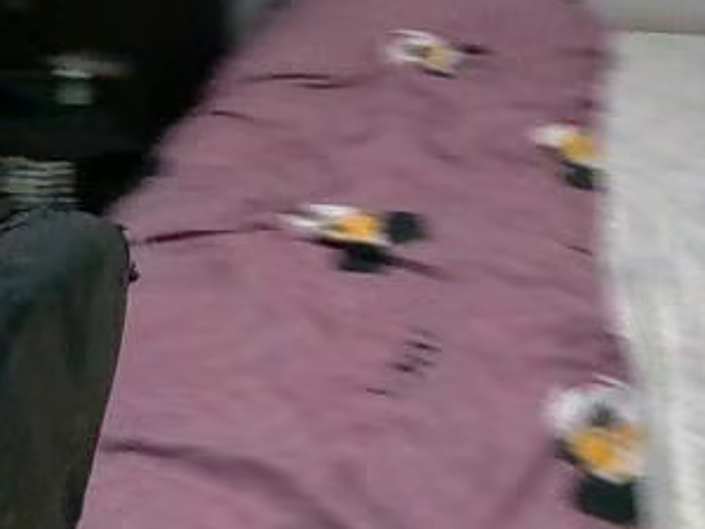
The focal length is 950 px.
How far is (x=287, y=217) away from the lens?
2.950ft

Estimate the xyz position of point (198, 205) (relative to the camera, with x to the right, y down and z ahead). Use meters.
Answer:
(-0.149, -0.057, 0.931)

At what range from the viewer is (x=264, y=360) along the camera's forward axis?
0.723 metres

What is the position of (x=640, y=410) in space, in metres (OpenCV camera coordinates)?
(0.203, 0.102, 0.685)

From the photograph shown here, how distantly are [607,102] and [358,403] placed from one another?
0.669 m

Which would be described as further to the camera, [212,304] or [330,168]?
[330,168]

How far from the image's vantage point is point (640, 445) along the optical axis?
65.4 cm

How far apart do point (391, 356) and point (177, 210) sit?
1.023ft

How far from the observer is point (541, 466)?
0.612 m

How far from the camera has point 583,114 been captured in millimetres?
1093

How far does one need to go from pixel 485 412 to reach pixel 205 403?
192mm

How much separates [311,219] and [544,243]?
21.3cm

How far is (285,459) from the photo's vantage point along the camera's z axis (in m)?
0.616

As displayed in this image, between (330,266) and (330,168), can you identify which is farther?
(330,168)

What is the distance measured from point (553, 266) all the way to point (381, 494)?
0.305 m

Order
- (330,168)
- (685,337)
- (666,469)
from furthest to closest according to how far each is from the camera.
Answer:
1. (330,168)
2. (685,337)
3. (666,469)

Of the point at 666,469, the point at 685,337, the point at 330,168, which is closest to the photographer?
the point at 666,469

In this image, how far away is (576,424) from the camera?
0.641 m

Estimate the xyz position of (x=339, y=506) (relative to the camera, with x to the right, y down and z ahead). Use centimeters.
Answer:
(-0.8, 13.9, 56.9)

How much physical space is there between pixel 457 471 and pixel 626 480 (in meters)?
0.110

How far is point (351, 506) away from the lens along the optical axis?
1.882 feet

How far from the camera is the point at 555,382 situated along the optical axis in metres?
0.679

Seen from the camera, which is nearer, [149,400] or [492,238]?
[149,400]
